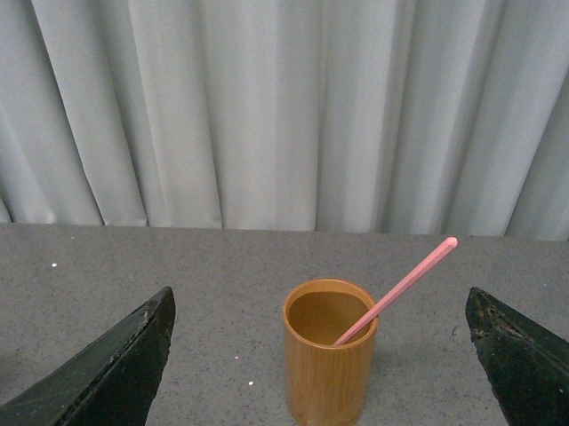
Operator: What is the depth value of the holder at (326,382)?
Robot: It's about 29.5 centimeters away.
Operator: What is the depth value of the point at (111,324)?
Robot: It's about 45.6 centimeters away.
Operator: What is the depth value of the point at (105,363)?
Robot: It's about 6.9 centimeters away.
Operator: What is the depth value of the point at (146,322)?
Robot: It's about 8.1 centimeters away.
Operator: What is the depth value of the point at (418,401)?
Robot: It's about 36.4 centimeters away.
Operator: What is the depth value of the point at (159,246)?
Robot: It's about 60.0 centimeters away.
